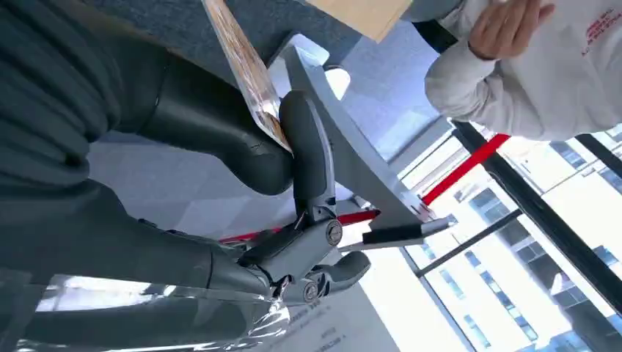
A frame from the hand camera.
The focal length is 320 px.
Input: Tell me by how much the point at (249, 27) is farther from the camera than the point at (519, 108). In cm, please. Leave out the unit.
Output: 45
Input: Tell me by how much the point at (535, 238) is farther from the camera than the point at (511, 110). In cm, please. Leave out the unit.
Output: 219
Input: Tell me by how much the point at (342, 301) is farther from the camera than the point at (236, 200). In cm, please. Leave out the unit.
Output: 79
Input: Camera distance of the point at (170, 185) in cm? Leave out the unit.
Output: 187
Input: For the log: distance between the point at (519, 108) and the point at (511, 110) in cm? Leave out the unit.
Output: 2
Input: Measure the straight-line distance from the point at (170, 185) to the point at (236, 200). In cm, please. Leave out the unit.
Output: 63
